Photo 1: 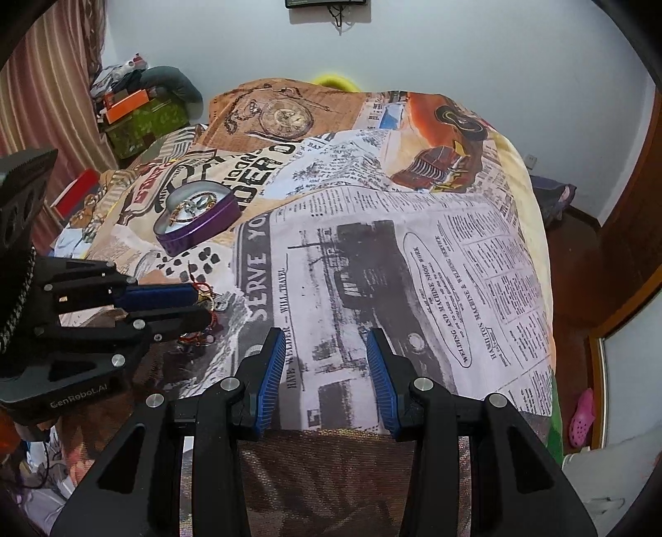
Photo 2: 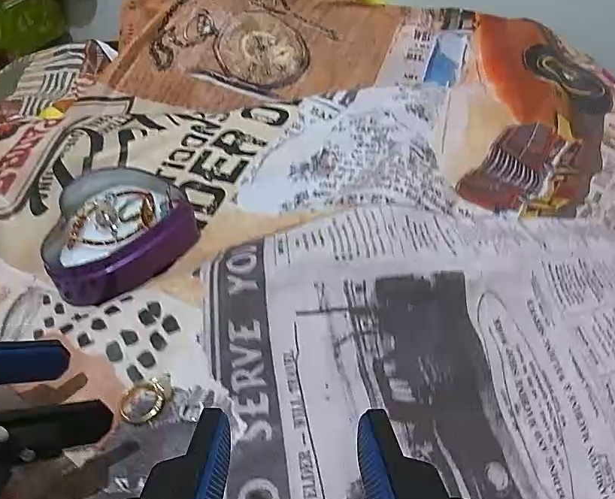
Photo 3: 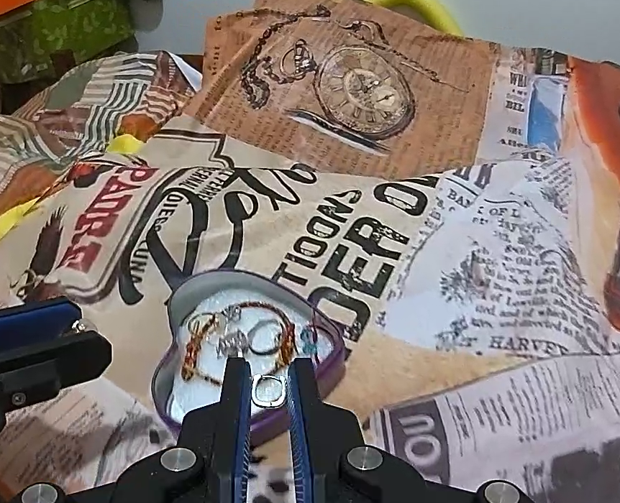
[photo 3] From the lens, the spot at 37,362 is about 118 millimeters away.
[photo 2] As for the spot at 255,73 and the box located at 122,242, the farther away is the spot at 255,73.
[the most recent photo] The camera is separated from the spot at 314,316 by 238 millimeters.
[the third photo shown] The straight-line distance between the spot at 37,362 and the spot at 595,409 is 262 millimeters.
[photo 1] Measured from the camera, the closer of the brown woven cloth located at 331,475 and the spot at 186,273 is the brown woven cloth located at 331,475.
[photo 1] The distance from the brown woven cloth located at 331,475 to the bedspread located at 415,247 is 197 millimeters.
